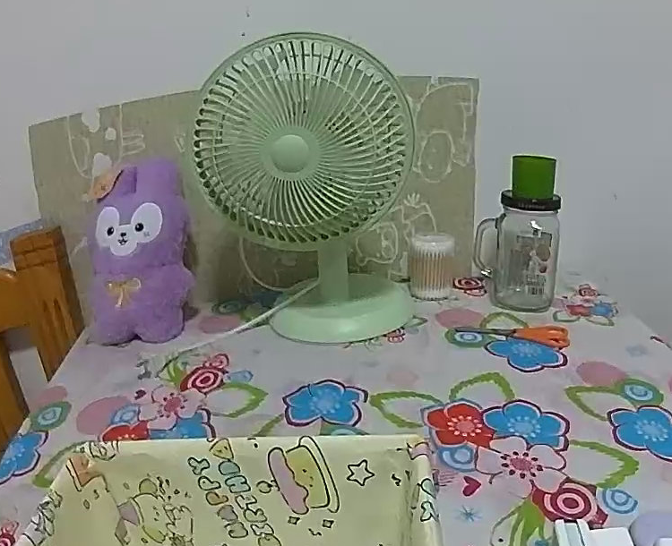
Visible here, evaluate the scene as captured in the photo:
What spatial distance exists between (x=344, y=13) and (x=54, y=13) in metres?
0.381

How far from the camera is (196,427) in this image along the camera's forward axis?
1.504 feet

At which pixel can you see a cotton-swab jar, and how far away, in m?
(431,267), 0.689 m

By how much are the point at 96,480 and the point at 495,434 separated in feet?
0.985

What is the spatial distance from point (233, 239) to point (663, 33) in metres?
0.690

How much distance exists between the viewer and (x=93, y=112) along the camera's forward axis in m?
0.659

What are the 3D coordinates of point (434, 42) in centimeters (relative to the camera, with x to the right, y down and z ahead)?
(11.3, -30.8, 67.3)

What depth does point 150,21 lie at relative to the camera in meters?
0.631

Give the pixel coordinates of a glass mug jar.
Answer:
(528, 249)

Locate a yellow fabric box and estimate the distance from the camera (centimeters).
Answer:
[263, 499], 27.5 centimeters

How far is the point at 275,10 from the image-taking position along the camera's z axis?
64.5 cm

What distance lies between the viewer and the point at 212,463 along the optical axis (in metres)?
0.272

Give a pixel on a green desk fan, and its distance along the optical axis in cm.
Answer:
(304,177), 49.9 cm

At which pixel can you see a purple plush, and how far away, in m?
(138, 253), 0.622 m

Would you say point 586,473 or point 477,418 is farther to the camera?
point 477,418

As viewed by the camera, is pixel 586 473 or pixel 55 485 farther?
pixel 586 473

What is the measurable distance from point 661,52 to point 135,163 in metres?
0.749

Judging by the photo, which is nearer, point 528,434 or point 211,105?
point 528,434

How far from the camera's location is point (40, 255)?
65.8 centimetres

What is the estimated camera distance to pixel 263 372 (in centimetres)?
54.3

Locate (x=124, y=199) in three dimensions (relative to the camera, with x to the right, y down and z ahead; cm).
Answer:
(-26.0, -10.1, 64.6)

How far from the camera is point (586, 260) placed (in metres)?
0.785
